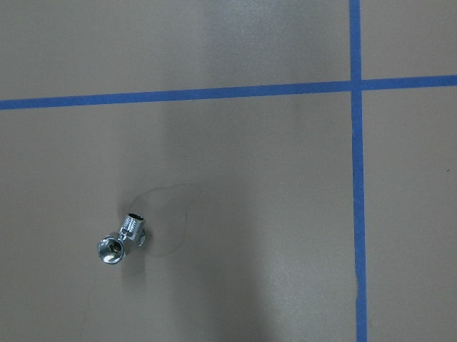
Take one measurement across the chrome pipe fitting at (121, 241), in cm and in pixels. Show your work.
True span ≈ 5.0 cm
Opposite edges: (102, 260), (144, 220)
Span in pixels = √((144 - 102)² + (260 - 220)²) = 58 px
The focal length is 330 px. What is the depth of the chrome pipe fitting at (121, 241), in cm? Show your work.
Depth = focal length · true span / span in pixels = 330 · 5.0 / 58 = 28.4 cm
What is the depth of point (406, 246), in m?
0.316
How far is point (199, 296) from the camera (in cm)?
33.7
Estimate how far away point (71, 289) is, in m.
0.351
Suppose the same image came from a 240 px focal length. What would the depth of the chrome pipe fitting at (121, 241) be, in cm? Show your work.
Depth = focal length · true span / span in pixels = 240 · 5.0 / 58 = 20.7 cm
